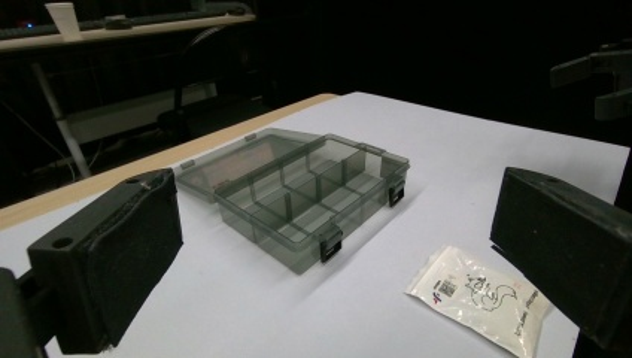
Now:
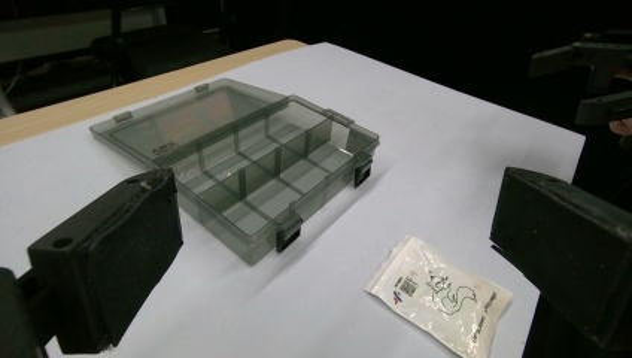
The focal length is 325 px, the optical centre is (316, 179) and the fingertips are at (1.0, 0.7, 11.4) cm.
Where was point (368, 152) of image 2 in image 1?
[400, 174]
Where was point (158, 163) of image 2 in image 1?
[218, 193]
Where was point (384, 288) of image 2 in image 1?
[423, 290]
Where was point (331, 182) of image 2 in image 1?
[367, 200]
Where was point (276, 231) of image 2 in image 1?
[319, 242]
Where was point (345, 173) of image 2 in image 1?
[379, 194]
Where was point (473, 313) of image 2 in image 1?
[514, 309]
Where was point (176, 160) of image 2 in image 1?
[232, 192]
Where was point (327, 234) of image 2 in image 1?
[366, 247]
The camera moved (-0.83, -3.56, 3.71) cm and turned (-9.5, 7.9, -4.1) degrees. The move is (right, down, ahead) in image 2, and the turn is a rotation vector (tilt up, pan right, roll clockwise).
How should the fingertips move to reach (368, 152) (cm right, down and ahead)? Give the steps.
Match in image 1: (400, 174)
Lens distortion: small
Without the rotation = (400, 174) rotated by (9.5, -7.9, 4.1) degrees = (356, 125)
Parallax in y = 125 - 152 = -27 px
Pixels from centre = 125 - 179 = -54 px
Depth = (focal length * move down - pixels from centre * move ahead) / parallax = (325 * (-3.56) - (-54) * 3.71) / (-27) = (-1157 - (-200.34)) / (-27) = -956.66 / (-27) = 35.4 cm
Right of the camera = (x - centre x) * depth / focal length = (368 - 316) * 35.4 / 325 = 5.7 cm
Down from the camera = (y - centre y) * depth / focal length = (152 - 179) * 35.4 / 325 = -2.9 cm
Offset = (right, down, depth) - fingertips = (5.7, -2.9, 35.4) - (1.0, 0.7, 11.4) = (4.7, -3.6, 24.0) cm
If I closed now, would that point be between the fingertips? no
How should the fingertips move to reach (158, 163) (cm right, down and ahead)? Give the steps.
Match in image 1: (218, 193)
Lens distortion: small
Without the rotation = (218, 193) rotated by (9.5, -7.9, 4.1) degrees = (167, 129)
Parallax in y = 129 - 163 = -34 px
Pixels from centre = 129 - 179 = -50 px
Depth = (focal length * move down - pixels from centre * move ahead) / parallax = (325 * (-3.56) - (-50) * 3.71) / (-34) = (-1157 - (-185.5)) / (-34) = -971.5 / (-34) = 28.6 cm
Right of the camera = (x - centre x) * depth / focal length = (158 - 316) * 28.6 / 325 = -13.9 cm
Down from the camera = (y - centre y) * depth / focal length = (163 - 179) * 28.6 / 325 = -1.4 cm
Offset = (right, down, depth) - fingertips = (-13.9, -1.4, 28.6) - (1.0, 0.7, 11.4) = (-14.9, -2.1, 17.2) cm
If I closed now, would that point be between the fingertips? no
